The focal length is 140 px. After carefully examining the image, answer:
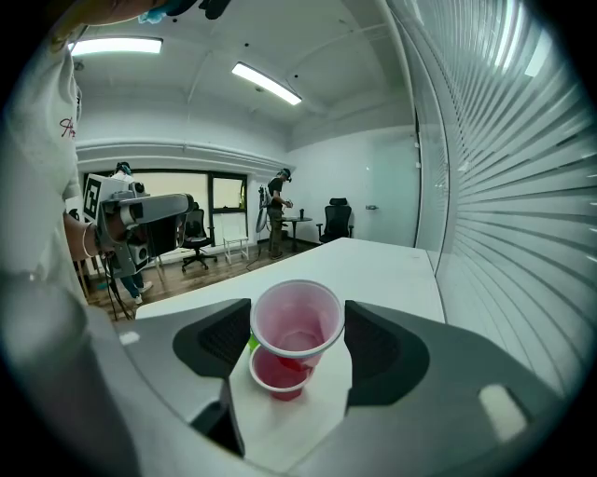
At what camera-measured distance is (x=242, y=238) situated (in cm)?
253.4

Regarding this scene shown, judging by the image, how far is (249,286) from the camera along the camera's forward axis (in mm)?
427

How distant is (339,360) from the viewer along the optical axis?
0.630 ft

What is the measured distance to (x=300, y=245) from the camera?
3566 millimetres

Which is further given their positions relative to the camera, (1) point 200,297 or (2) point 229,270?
(2) point 229,270

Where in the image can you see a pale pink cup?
(297, 319)

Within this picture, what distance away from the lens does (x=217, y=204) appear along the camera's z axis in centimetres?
306.0

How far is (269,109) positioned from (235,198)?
7.778 ft

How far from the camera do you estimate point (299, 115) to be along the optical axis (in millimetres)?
3017

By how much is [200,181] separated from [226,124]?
136.8 cm

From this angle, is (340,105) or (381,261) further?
(340,105)

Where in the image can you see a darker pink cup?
[278,375]

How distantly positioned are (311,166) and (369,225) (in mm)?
1964

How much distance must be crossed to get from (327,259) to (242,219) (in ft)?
10.868

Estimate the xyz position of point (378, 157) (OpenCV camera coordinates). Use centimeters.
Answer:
(142.0, -137.9, 218.0)

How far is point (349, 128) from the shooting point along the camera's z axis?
2446 millimetres

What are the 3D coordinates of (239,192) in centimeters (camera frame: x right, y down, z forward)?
(-154.0, -108.1, 340.2)

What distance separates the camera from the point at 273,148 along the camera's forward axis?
3.404 m

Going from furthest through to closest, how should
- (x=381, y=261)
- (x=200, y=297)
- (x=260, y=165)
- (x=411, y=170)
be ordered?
(x=260, y=165), (x=411, y=170), (x=381, y=261), (x=200, y=297)
